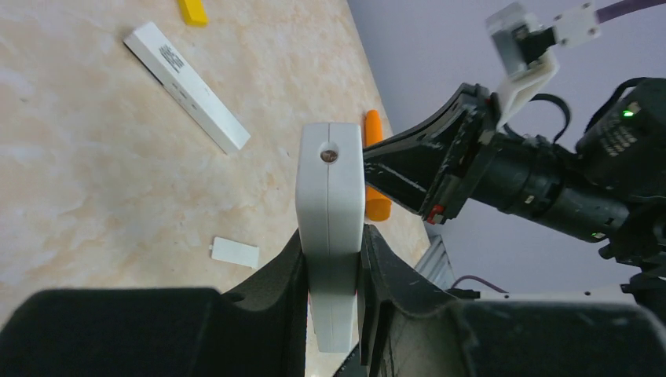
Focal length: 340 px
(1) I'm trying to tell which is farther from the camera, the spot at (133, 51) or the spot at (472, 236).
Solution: The spot at (472, 236)
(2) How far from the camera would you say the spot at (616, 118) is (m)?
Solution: Approximately 0.198 m
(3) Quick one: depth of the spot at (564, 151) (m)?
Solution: Approximately 0.250 m
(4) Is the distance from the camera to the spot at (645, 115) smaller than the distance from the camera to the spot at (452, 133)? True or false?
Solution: True
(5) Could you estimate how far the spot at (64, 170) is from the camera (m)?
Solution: Approximately 0.270 m
